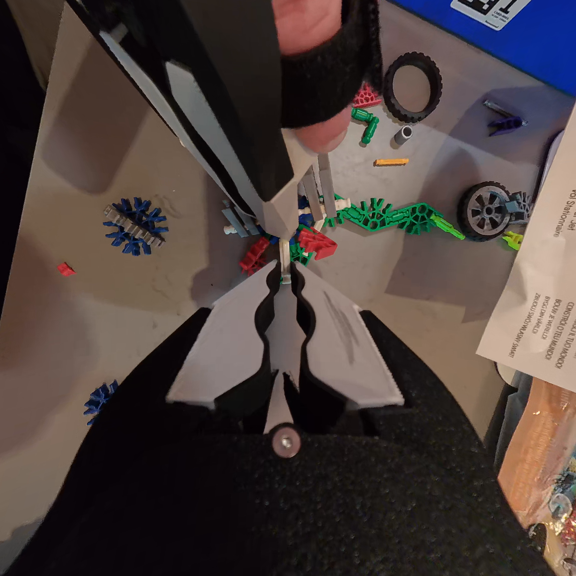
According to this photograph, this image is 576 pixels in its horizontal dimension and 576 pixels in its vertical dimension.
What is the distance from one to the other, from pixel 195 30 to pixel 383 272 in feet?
0.593

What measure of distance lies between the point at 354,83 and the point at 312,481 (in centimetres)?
9.5

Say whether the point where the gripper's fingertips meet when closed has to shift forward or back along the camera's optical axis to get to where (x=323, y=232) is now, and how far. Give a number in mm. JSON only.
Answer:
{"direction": "forward", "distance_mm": 31}

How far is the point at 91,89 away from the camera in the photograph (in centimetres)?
15.6

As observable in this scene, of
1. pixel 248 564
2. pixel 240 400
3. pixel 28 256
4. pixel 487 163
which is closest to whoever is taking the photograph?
pixel 248 564

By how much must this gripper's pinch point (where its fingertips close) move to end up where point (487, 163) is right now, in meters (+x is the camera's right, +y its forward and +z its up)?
(0.159, 0.041, 0.085)

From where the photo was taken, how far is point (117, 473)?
49 mm

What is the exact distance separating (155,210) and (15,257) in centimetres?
9.7

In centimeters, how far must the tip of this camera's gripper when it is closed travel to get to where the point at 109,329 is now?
13.5

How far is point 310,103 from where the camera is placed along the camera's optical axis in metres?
0.066

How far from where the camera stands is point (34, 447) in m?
0.170

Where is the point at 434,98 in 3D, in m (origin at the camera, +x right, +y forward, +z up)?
(0.108, 0.178, 0.140)

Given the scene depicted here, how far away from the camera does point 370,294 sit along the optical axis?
19.2 cm

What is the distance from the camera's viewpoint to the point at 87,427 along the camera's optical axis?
17.4cm

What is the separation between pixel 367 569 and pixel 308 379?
37 millimetres

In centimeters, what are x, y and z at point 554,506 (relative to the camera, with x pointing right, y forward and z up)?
(23.7, 21.5, -19.5)

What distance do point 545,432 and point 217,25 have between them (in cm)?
31.6

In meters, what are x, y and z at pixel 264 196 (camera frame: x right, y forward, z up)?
(-0.008, 0.083, 0.031)

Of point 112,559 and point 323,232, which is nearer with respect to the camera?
point 112,559

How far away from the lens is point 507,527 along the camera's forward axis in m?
0.043

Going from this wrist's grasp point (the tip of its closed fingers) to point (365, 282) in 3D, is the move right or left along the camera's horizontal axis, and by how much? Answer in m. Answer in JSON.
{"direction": "right", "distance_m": 0.061}

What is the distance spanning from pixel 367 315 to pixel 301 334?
0.100 meters

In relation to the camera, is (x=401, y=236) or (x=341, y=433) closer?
(x=341, y=433)

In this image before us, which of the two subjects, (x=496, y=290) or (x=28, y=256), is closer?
(x=28, y=256)

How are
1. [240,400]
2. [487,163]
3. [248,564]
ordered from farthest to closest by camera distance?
1. [487,163]
2. [240,400]
3. [248,564]

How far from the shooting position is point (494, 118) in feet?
0.628

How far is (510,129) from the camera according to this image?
0.615 feet
